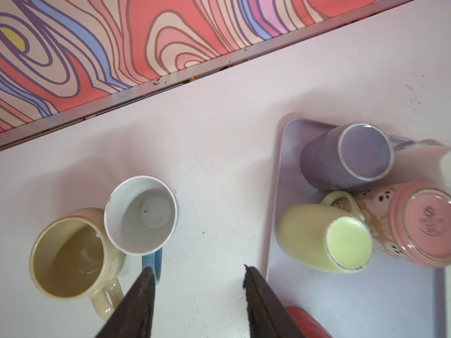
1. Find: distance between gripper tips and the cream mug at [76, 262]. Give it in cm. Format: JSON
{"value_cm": 28}
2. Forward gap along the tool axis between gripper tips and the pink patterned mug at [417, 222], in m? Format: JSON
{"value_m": 0.11}
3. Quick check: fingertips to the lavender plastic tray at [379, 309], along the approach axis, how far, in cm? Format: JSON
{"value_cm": 12}
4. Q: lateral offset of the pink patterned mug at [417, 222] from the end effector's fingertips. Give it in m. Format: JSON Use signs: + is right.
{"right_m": 0.24}
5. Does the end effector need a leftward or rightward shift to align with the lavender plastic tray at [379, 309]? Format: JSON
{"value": "right"}
